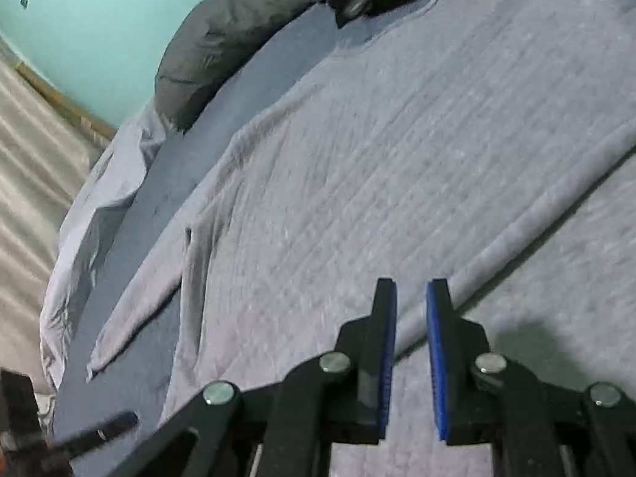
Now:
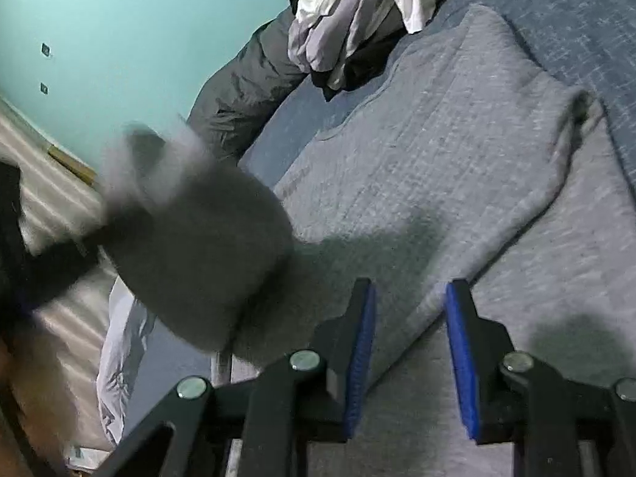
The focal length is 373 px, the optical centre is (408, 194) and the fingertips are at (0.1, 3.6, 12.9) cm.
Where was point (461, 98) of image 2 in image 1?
[542, 19]
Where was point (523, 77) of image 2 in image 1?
[623, 6]
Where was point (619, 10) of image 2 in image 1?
out of view
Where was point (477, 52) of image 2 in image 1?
out of view
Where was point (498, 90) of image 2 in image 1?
[594, 13]
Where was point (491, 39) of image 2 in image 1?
out of view
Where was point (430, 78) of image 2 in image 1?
[494, 1]
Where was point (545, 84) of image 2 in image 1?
out of view
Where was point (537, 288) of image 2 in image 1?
out of view
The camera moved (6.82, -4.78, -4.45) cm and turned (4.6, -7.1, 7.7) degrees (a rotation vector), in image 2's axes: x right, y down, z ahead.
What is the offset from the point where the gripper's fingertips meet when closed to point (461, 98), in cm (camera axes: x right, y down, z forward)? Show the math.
Same point in image 1: (542, 19)
Lens distortion: too large to triangulate
Estimated depth ~ 27.6 cm
Right of the camera ~ 4.0 cm
Down from the camera ~ -7.3 cm
Offset = (right, down, depth) - fingertips = (4.0, -7.3, 27.6) - (0.1, 3.6, 12.9) = (3.9, -10.9, 14.7) cm
If I closed now, would that point be between the fingertips? no
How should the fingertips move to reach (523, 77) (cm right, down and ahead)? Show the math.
Same point in image 1: (623, 6)
Lens distortion: too large to triangulate
Estimated depth ~ 22.2 cm
Right of the camera ~ 7.3 cm
Down from the camera ~ -7.4 cm
Offset = (right, down, depth) - fingertips = (7.3, -7.4, 22.2) - (0.1, 3.6, 12.9) = (7.2, -11.0, 9.3) cm
If I closed now, would that point be between the fingertips? no
